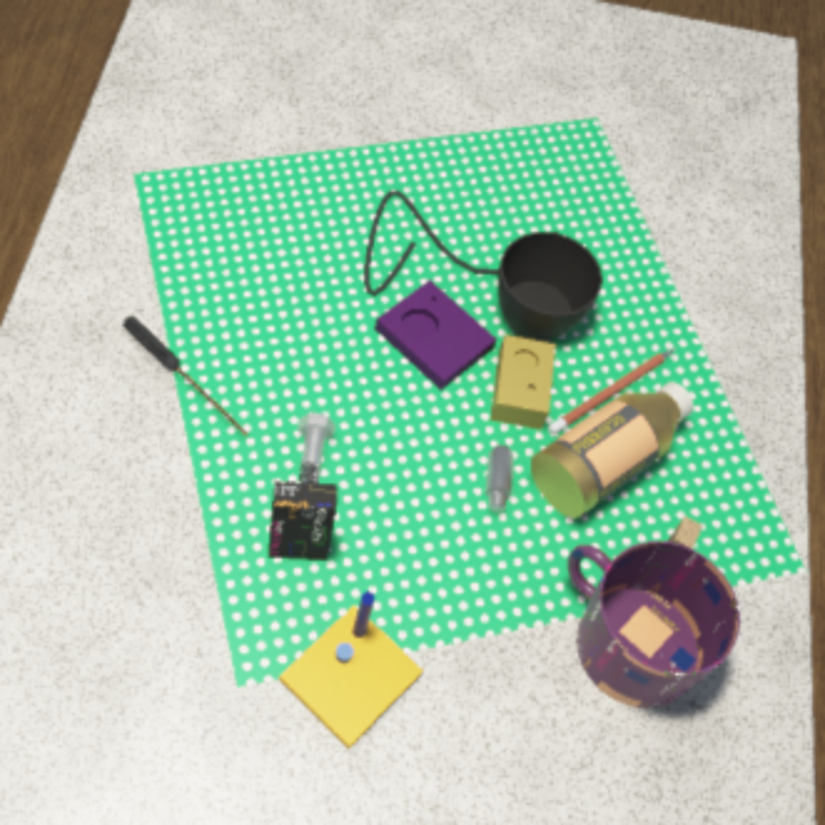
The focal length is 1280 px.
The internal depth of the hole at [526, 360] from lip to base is 0.005 meters.
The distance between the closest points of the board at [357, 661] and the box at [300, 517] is 0.042 meters.
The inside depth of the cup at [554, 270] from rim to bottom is 0.052 meters.
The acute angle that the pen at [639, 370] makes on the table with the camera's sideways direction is 39 deg.
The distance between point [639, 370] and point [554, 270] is 0.111 meters.
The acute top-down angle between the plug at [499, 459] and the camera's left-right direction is 84 deg.
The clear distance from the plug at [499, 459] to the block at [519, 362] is 0.030 meters.
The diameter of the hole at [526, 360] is 0.021 meters.
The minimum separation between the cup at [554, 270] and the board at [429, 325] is 0.018 meters.
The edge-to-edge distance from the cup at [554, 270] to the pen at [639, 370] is 0.056 meters.
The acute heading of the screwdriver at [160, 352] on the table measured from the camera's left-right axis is 43 deg.
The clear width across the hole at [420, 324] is 0.032 meters.
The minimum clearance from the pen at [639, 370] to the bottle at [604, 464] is 0.017 meters.
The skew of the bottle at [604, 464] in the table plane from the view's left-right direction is 39 deg.
